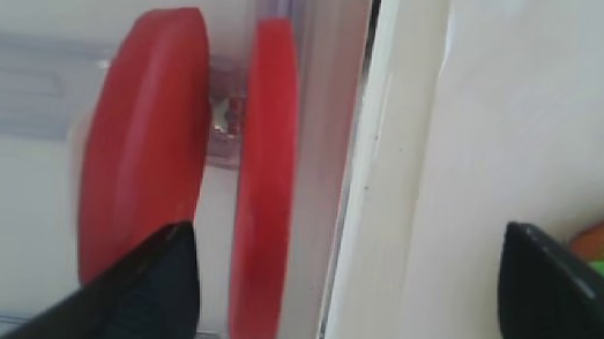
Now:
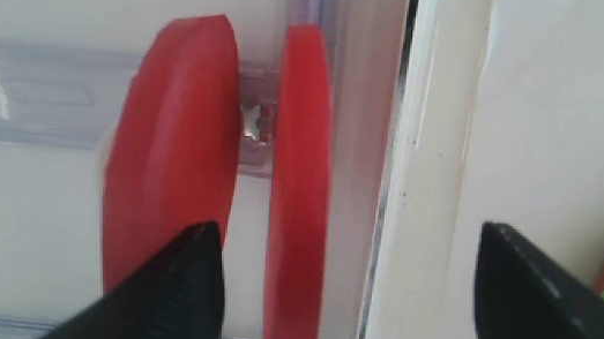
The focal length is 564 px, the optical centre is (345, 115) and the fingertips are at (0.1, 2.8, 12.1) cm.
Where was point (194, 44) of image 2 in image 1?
[169, 32]
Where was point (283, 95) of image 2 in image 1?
[252, 82]
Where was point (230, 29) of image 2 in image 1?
[202, 22]
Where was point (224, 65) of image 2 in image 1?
[196, 58]
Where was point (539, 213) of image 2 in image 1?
[495, 208]
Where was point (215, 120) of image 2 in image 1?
[186, 108]
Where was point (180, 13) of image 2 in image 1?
[153, 5]
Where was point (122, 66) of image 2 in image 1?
[92, 58]
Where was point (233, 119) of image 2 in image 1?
[203, 111]
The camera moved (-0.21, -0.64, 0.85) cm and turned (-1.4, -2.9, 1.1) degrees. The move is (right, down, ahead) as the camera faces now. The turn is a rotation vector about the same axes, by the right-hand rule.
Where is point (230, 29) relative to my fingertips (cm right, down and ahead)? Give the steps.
Match in image 1: (202, 22)
Lens distortion: small
With the camera's turn undone = (202, 22) rotated by (1.4, 2.9, -1.1) degrees = (230, 11)
Disparity in y = 11 − 29 = -18 px
Pixels from centre = 11 − 115 = -104 px
Depth = (focal length × move down − pixels from centre × move ahead) ÷ disparity = (564 × (-0.64) − (-104) × 0.85) ÷ (-18) = (-360.96 − (-88.4)) ÷ (-18) = -272.56 ÷ (-18) = 15.1 cm
Right of the camera = (x − centre x) × depth ÷ focal length = (230 − 345) × 15.1 ÷ 564 = -3.1 cm
Down from the camera = (y − centre y) × depth ÷ focal length = (29 − 115) × 15.1 ÷ 564 = -2.3 cm
Offset = (right, down, depth) − fingertips = (-3.1, -2.3, 15.1) − (0.1, 2.8, 12.1) = (-3.2, -5.1, 3.0) cm
Between the fingers? no
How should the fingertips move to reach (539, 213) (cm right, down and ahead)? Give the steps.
Match in image 1: (495, 208)
Lens distortion: small
With the camera's turn undone = (495, 208) rotated by (1.4, 2.9, -1.1) degrees = (527, 192)
Disparity in y = 192 − 213 = -21 px
Pixels from centre = 192 − 115 = 77 px
Depth = (focal length × move down − pixels from centre × move ahead) ÷ disparity = (564 × (-0.64) − 77 × 0.85) ÷ (-21) = (-360.96 − 65.45) ÷ (-21) = -426.41 ÷ (-21) = 20.3 cm
Right of the camera = (x − centre x) × depth ÷ focal length = (539 − 345) × 20.3 ÷ 564 = 7.0 cm
Down from the camera = (y − centre y) × depth ÷ focal length = (213 − 115) × 20.3 ÷ 564 = 3.5 cm
Offset = (right, down, depth) − fingertips = (7.0, 3.5, 20.3) − (0.1, 2.8, 12.1) = (6.9, 0.7, 8.2) cm
Between the fingers? no
